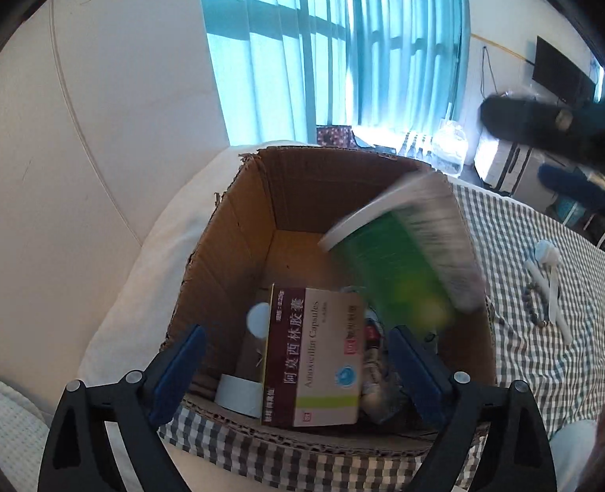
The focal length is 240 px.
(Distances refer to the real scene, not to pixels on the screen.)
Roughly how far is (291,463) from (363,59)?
2.133m

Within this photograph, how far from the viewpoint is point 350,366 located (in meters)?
0.159

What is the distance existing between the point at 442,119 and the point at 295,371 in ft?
6.672

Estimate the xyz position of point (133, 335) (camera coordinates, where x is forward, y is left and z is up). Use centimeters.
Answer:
(27.1, 24.5, -12.6)

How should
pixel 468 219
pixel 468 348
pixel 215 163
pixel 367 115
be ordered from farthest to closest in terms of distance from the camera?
pixel 367 115 > pixel 215 163 > pixel 468 219 > pixel 468 348

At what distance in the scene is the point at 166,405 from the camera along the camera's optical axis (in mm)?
59

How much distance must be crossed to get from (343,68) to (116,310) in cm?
188.3

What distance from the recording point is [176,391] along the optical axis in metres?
0.068

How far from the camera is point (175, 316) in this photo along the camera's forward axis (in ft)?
0.472

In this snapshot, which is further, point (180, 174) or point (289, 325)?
point (180, 174)

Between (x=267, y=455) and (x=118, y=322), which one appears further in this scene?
(x=118, y=322)

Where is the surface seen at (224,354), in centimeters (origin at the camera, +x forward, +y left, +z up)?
(21.3, 7.7, -10.6)

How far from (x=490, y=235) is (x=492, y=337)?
0.315m

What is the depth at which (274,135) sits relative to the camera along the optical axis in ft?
2.777

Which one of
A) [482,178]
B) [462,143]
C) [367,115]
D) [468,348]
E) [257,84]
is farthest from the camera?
[367,115]

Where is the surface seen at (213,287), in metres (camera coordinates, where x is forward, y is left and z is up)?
(0.195, 0.076, -0.035)

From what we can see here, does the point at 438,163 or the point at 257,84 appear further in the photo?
the point at 438,163

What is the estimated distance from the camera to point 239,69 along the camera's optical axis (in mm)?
564

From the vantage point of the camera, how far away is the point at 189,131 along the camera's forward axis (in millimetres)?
413

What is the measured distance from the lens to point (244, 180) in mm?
240

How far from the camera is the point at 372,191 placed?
0.900 feet

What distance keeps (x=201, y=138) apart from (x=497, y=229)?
625 millimetres

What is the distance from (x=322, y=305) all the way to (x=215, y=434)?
193mm
